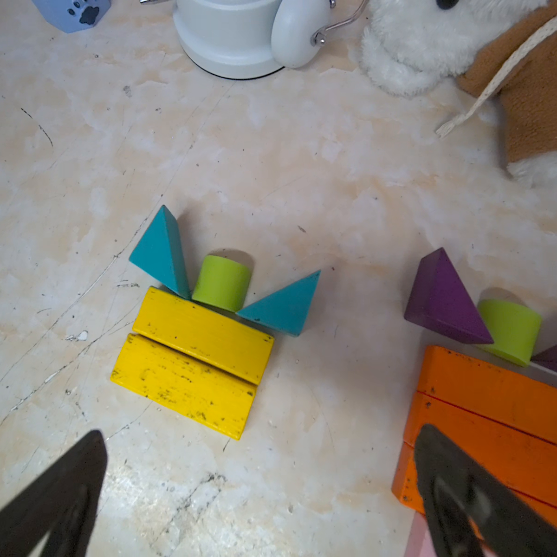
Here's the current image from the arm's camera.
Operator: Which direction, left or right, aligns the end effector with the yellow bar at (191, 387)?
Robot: Left.
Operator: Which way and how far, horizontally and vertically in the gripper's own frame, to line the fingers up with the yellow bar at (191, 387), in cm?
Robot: Left: 4.0 centimetres, down: 5.7 centimetres.
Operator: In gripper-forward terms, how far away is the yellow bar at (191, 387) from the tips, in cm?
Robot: 8.1 centimetres.
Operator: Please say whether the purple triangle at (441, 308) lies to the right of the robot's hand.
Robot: Yes.
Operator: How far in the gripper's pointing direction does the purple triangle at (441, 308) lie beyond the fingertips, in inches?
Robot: 3.7 inches.
